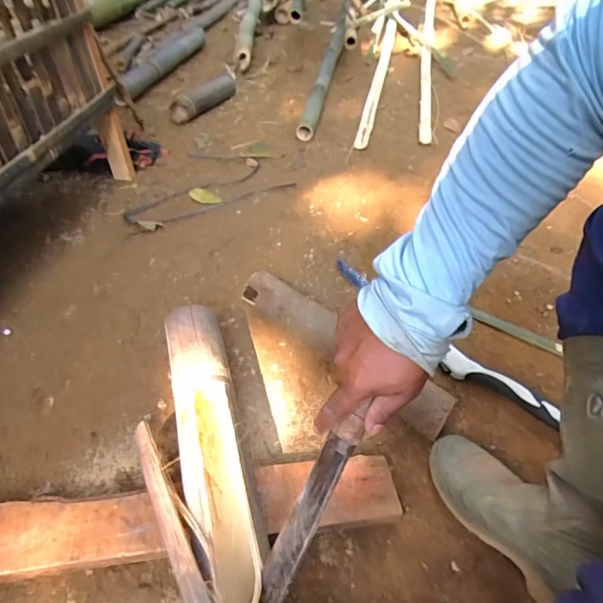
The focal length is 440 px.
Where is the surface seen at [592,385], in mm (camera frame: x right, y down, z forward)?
(306, 88, 465)

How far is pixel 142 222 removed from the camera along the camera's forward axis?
42.32 inches

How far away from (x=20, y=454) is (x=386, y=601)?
0.543 m

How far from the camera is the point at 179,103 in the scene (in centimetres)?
156.8

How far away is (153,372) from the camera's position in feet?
2.472

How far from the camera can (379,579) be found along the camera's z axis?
0.533m

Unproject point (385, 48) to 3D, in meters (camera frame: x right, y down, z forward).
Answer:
(0.456, -1.367, 2.398)

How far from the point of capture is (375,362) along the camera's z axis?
1.239 feet

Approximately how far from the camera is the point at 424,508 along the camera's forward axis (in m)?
0.609

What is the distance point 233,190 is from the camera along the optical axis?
3.987 feet

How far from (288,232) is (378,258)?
690 millimetres

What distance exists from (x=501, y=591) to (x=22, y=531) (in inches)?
22.98

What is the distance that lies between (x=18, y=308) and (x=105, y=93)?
55.4 cm

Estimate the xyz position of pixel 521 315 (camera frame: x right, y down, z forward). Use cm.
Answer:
(47.1, 2.9, 94.7)

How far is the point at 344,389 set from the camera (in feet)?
1.315

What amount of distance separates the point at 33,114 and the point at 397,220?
82.7 cm

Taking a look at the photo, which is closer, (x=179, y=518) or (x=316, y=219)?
(x=179, y=518)

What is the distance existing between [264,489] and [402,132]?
133.3 cm

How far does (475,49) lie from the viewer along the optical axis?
2381mm

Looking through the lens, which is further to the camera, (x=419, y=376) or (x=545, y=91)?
(x=419, y=376)

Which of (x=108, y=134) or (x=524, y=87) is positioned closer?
(x=524, y=87)

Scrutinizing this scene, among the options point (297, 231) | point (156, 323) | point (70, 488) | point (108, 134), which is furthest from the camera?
point (108, 134)

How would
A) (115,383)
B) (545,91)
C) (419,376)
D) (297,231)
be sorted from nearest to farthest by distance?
(545,91)
(419,376)
(115,383)
(297,231)
